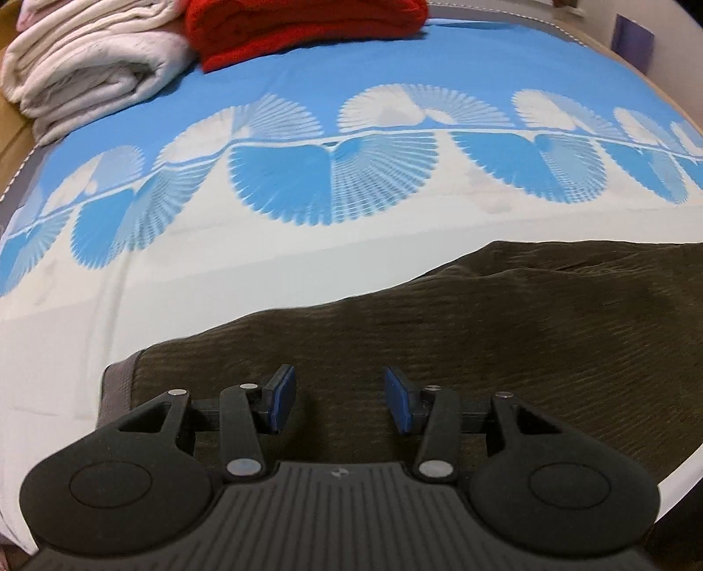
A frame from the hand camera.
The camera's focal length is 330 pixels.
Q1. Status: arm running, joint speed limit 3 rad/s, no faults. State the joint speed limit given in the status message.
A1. 3 rad/s

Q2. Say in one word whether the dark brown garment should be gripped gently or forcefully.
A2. Gently

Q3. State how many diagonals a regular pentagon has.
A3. A regular pentagon has five diagonals.

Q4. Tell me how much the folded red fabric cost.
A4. Can't tell from the photo.

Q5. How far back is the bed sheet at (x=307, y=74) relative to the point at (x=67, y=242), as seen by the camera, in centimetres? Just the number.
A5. 16.3

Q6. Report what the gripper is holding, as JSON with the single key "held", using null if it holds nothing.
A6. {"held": null}

